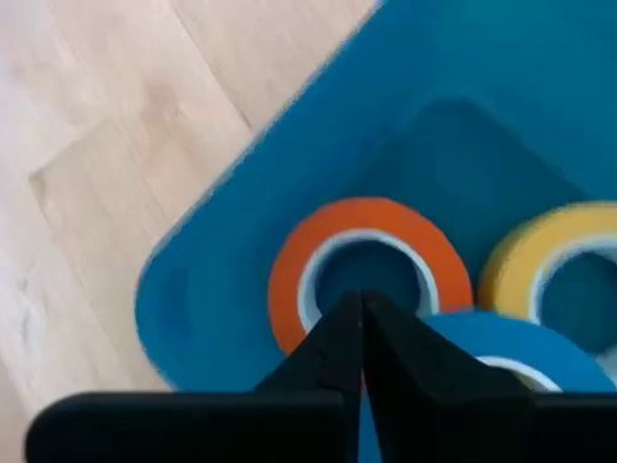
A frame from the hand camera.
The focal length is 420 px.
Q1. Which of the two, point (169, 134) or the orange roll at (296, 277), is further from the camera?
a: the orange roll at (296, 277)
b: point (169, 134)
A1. b

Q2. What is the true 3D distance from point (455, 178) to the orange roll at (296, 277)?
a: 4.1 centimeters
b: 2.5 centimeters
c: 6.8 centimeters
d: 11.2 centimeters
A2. c

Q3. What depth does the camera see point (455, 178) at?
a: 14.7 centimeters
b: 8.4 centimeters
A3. a

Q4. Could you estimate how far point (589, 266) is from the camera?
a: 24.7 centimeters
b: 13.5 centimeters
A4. b

